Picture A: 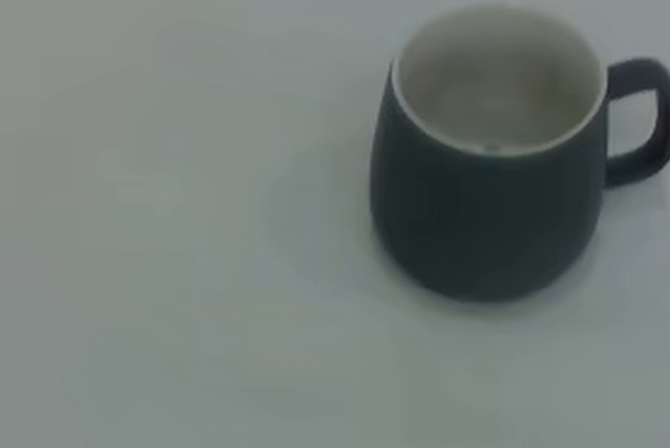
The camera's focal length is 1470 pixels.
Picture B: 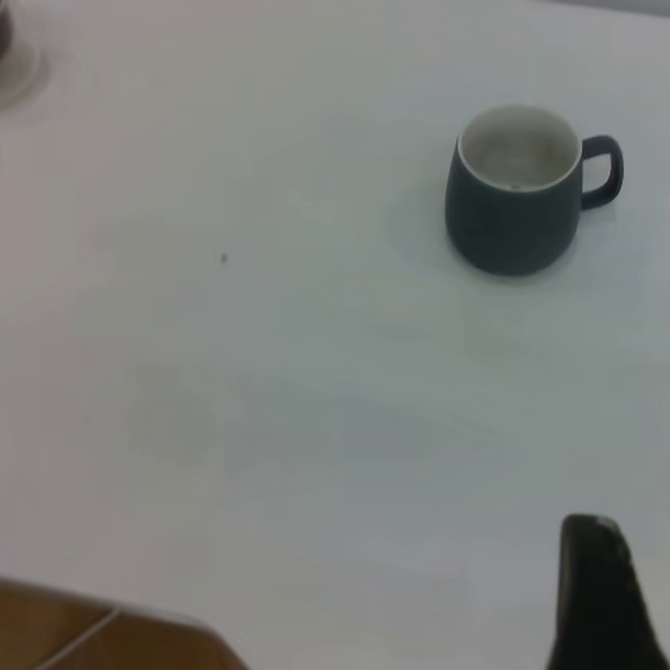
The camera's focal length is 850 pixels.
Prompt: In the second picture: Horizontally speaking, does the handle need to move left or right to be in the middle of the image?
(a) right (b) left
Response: b

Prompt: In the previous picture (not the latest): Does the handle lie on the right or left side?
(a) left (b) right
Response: b

